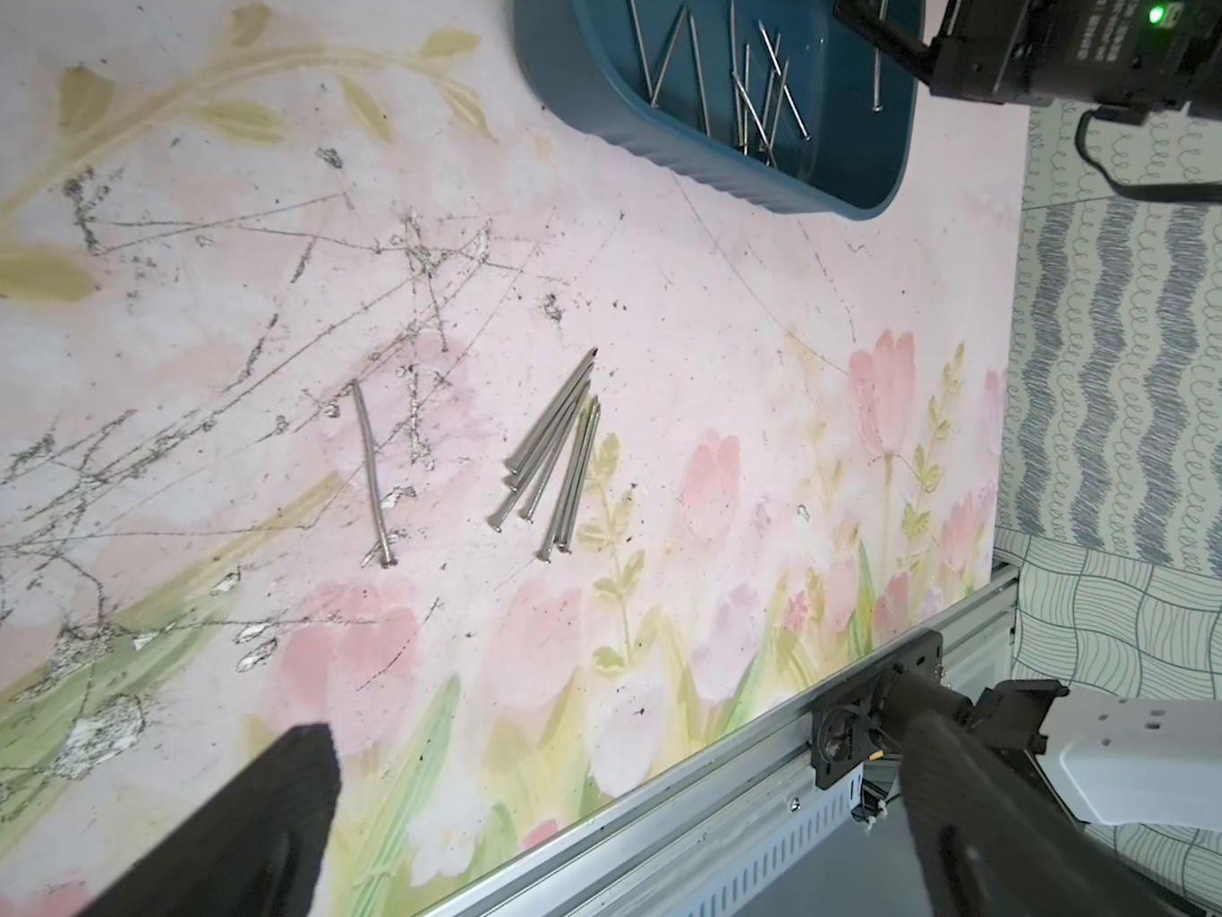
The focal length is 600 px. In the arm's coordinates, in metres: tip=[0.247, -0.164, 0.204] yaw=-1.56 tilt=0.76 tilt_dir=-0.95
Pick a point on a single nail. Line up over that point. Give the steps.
Single nail: at (371, 473)
Going straight down, the gripper lands at: (332, 524)
Error right in the image ≈ 0.014 m
Error up in the image ≈ 0.019 m
Image right, in the arm's axes = (cos(yaw), sin(yaw)) = (cos(-1.56), sin(-1.56)) = (0.011, -1.000)
Image up, in the arm's axes = (-sin(yaw), cos(yaw)) = (1.000, 0.011)
Move = error right · image right + error up · image up = 0.014 · (0.011, -1.000) + 0.019 · (1.000, 0.011) = (0.019, -0.014) m
Target = tip + move = (0.247, -0.164) + (0.019, -0.014) = (0.266, -0.178) m
Distance to move = √(0.019² + (-0.014)²) = 0.024 m
Lined up already (within 0.02 m)? 0.024 ≥ 0.02, so no
